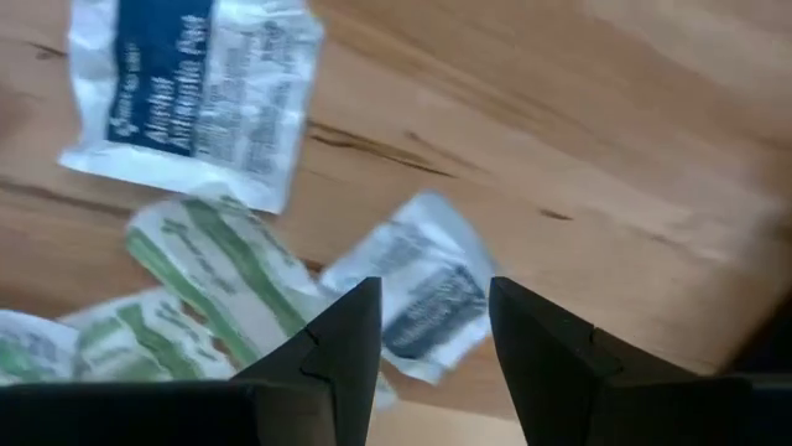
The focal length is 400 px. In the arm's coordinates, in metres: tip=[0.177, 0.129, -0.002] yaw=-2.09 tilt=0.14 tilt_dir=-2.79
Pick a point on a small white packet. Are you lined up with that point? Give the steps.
Small white packet: pixel (425, 252)
Spot straight below the gripper: (437, 276)
Offset right in the picture ≈ -0.004 m
Offset up in the picture ≈ 0.008 m
Picture right, in the arm's axes = (cos(yaw), sin(yaw)) = (cos(-2.09), sin(-2.09)) = (-0.496, -0.868)
Picture up, in the arm's axes = (-sin(yaw), cos(yaw)) = (0.868, -0.496)
Move = offset right × picture right + offset up × picture up = -0.004 × (-0.496, -0.868) + 0.008 × (0.868, -0.496) = (0.009, 0.000) m
Goal = tip + move = (0.177, 0.129) + (0.009, 0.000) = (0.186, 0.129) m
Distance to move = √(0.009² + 0.000²) = 0.009 m
Lined up (within 0.02 m)? 0.009 < 0.02, so yes
